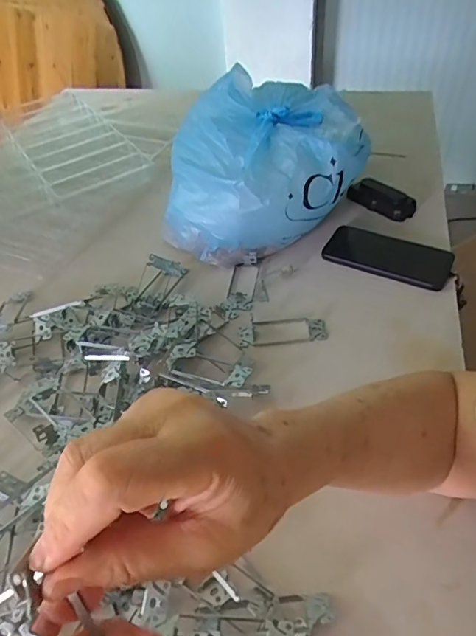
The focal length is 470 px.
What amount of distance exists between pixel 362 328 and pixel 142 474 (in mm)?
452

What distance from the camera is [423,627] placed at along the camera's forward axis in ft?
1.179

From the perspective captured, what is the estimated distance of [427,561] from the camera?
390mm

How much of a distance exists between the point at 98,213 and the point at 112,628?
0.667m

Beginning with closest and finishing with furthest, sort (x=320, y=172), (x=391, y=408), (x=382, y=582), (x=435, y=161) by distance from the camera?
(x=391, y=408)
(x=382, y=582)
(x=320, y=172)
(x=435, y=161)

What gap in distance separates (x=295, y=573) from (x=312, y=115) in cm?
56.8

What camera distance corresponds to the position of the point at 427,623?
14.22 inches

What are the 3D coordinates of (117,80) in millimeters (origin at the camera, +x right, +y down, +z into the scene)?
(-483, -954, 1872)

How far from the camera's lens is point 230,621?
1.155 ft

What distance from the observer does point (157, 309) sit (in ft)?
2.044

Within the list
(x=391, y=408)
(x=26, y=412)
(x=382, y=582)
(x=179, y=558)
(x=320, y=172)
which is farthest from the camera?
(x=320, y=172)

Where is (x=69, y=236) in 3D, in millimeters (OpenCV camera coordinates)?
(-266, -129, 737)

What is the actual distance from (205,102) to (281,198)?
9.82 inches

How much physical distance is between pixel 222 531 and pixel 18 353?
0.448 m

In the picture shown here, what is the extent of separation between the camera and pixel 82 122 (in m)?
0.968

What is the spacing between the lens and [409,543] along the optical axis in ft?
1.316

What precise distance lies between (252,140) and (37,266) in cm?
36.1

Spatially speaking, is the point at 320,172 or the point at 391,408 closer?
the point at 391,408

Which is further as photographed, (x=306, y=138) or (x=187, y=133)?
(x=187, y=133)

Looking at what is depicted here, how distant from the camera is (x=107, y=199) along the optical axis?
2.565 ft

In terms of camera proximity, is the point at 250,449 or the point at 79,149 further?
the point at 79,149

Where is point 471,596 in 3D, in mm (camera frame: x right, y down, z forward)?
(185, 220, 369)

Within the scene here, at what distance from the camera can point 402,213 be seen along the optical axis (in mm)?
712
